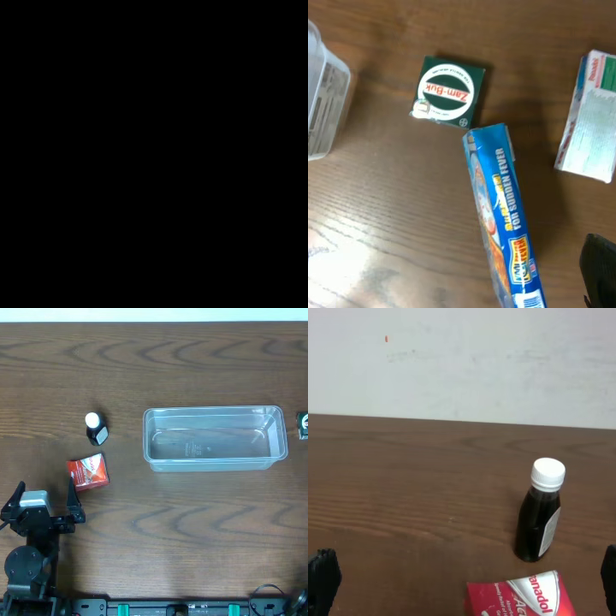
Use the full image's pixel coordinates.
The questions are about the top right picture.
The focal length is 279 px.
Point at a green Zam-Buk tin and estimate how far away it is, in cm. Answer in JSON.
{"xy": [447, 91], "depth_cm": 27.8}
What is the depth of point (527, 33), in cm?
29.5
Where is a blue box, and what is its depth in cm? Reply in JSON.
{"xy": [501, 213], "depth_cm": 20.0}
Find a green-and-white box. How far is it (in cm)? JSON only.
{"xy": [599, 116], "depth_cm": 26.2}
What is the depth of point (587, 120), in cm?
26.3
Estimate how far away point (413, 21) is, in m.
0.30
